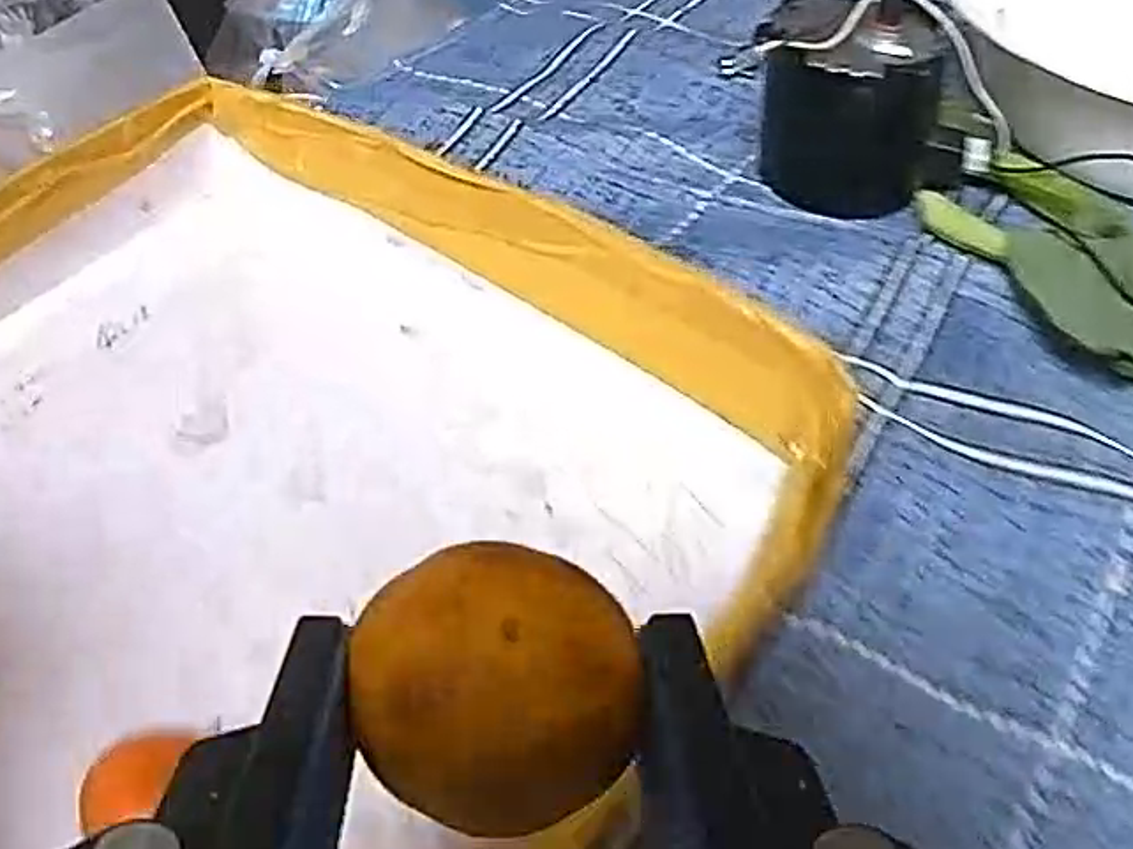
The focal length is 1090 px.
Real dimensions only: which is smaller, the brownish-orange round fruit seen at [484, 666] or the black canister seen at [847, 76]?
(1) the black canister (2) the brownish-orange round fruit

(2) the brownish-orange round fruit

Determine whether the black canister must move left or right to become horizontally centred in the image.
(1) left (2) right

(1) left

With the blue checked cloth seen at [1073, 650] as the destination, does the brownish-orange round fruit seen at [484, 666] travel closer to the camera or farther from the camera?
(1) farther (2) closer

(1) farther

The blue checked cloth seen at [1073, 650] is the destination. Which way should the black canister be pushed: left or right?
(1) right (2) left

(1) right

